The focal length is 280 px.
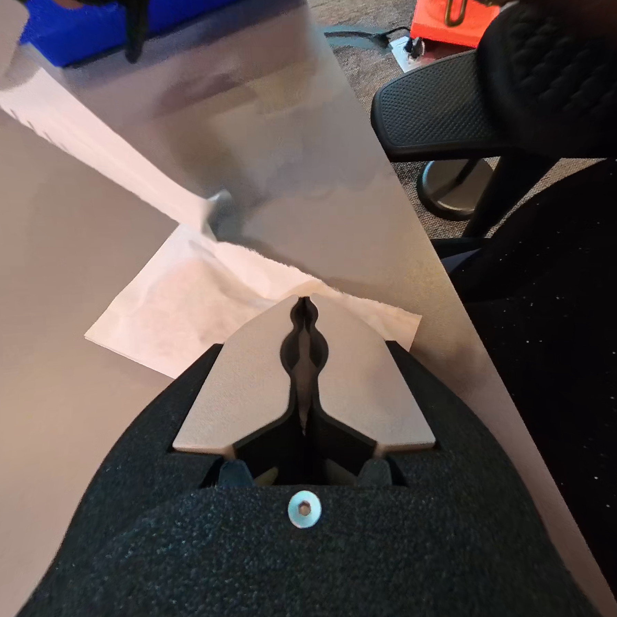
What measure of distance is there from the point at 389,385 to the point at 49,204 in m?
0.22

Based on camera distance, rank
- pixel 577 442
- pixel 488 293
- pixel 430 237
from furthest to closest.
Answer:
1. pixel 430 237
2. pixel 488 293
3. pixel 577 442

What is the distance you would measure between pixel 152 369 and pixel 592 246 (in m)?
0.25

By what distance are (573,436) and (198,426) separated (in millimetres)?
166

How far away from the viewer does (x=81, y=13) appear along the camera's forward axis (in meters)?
0.17

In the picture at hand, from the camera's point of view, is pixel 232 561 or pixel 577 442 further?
pixel 577 442

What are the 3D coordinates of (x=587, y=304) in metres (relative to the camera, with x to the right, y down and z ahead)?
(0.143, -0.002, 0.144)

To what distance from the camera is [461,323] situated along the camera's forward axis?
0.14 meters

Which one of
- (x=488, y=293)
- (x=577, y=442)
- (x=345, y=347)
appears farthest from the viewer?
(x=488, y=293)

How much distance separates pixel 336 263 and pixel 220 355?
8.6 cm

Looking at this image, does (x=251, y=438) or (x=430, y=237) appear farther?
(x=430, y=237)

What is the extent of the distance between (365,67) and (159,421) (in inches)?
54.16

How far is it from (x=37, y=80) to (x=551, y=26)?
1.017 feet

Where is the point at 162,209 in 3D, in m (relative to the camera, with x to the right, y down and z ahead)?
(-0.074, -0.050, 0.140)

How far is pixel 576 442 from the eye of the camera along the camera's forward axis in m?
0.13

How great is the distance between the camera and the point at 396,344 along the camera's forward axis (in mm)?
94

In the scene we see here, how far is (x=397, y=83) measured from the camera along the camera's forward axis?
9.00 inches

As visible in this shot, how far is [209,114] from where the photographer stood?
180mm

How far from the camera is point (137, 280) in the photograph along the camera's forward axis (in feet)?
0.50

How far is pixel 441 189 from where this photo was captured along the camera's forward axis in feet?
2.95

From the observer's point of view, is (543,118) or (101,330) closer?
(101,330)

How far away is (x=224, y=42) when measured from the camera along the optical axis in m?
0.19

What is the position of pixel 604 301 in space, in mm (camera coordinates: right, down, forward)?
(147, -3, 140)
